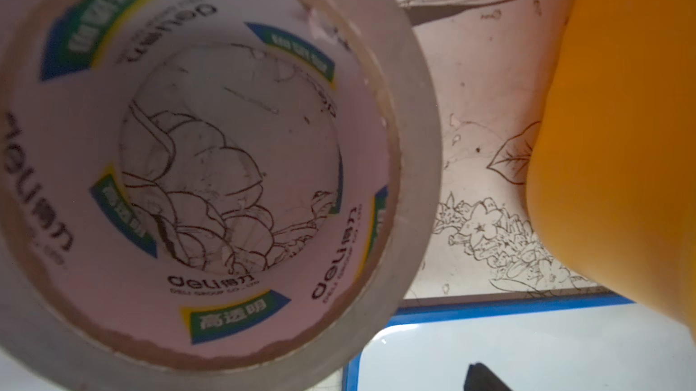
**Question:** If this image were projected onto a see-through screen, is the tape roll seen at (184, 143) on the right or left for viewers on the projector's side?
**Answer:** Left

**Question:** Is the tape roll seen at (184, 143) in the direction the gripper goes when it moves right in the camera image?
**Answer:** No

